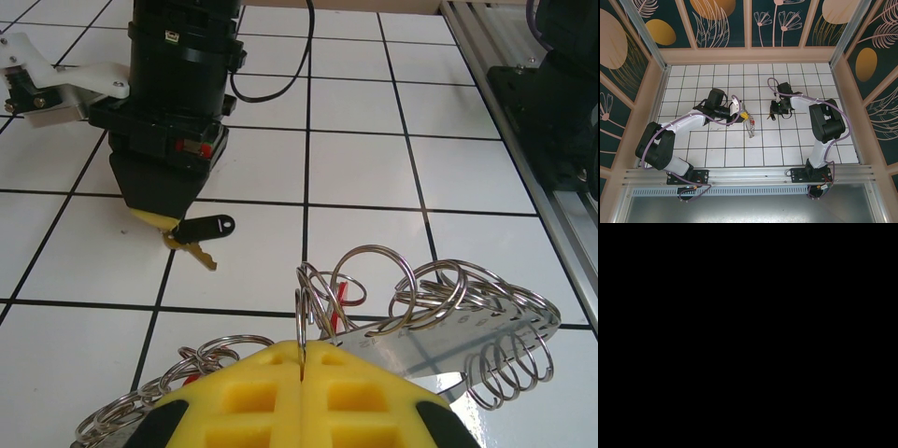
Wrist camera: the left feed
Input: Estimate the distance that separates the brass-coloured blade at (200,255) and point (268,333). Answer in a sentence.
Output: The segment joining the brass-coloured blade at (200,255) and point (268,333) has a length of 8.0 centimetres.
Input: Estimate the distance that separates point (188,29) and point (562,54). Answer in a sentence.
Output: The segment joining point (188,29) and point (562,54) has a length of 33.3 centimetres.
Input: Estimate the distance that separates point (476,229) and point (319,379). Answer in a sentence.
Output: The segment joining point (476,229) and point (319,379) has a length of 27.4 centimetres.
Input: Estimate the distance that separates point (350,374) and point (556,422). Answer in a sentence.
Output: The segment joining point (350,374) and point (556,422) has a length of 21.9 centimetres.
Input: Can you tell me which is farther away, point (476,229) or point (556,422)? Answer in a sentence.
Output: From the camera's viewpoint, the farther of point (476,229) and point (556,422) is point (476,229).
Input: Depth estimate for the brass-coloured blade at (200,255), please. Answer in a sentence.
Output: The brass-coloured blade at (200,255) appears at a camera distance of 27.8 centimetres.
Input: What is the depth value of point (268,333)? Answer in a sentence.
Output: Along the camera's viewing axis, point (268,333) is 24.4 centimetres out.
